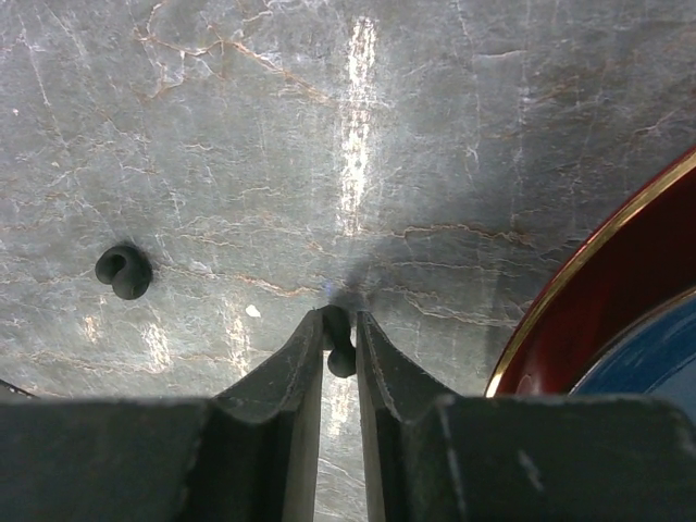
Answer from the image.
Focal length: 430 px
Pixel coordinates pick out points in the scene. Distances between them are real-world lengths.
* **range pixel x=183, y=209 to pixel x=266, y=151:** 0.050 meters
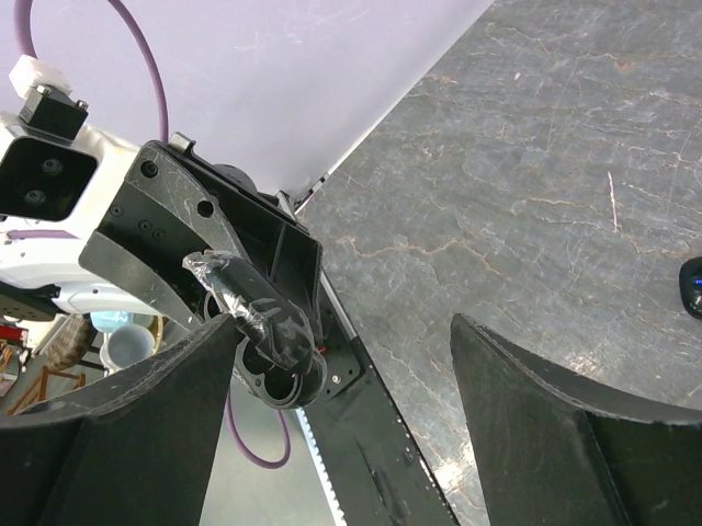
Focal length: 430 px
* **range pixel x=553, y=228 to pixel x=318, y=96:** 0.445 meters
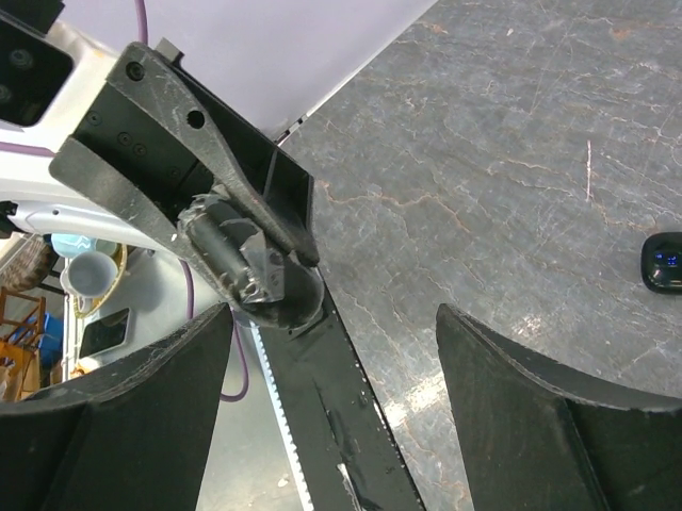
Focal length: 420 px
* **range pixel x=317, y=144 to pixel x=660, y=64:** 0.429 meters
